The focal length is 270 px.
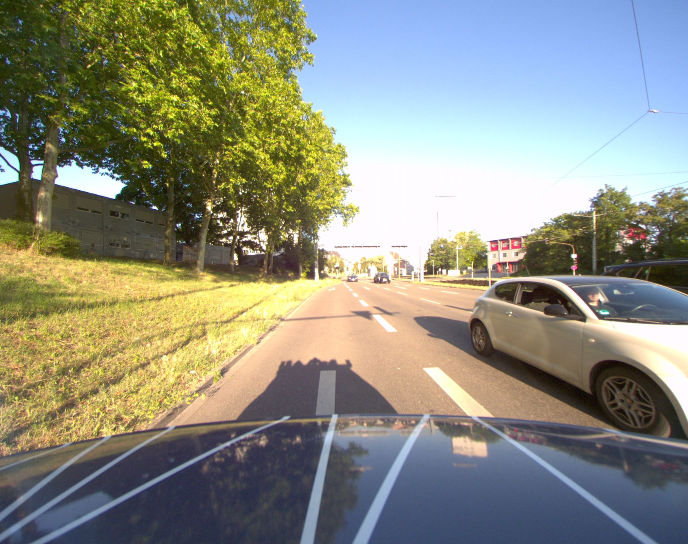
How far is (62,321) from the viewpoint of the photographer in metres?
5.61

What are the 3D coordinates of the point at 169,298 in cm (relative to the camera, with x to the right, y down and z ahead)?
(-698, 105, 1056)

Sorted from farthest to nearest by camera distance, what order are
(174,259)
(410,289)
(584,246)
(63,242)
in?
(584,246)
(174,259)
(410,289)
(63,242)

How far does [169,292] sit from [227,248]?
30684 mm

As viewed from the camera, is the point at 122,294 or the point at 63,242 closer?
the point at 122,294

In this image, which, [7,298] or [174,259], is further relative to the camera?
[174,259]

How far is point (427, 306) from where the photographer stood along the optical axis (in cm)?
1338

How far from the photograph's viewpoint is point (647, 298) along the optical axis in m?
3.44

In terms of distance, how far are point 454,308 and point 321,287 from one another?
61.9ft

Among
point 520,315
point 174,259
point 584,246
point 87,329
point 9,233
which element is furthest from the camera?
point 584,246

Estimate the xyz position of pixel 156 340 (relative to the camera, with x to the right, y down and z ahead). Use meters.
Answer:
(-4.30, 1.56, 6.02)

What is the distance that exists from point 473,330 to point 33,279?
39.9 feet

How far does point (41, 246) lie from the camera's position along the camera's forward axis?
10.2m

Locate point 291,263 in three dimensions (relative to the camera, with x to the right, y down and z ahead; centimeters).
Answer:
(-1149, -185, 5884)

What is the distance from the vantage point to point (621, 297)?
3.33m

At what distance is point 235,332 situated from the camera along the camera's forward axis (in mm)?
7743

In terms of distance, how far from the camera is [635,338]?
8.93ft

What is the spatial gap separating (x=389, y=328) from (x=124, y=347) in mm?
6600

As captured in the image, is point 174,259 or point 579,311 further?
point 174,259

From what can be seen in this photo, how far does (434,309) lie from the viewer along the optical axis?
40.0 feet

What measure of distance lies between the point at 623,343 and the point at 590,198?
196 ft

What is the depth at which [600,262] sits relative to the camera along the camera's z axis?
4904 cm

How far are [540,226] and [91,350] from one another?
248ft
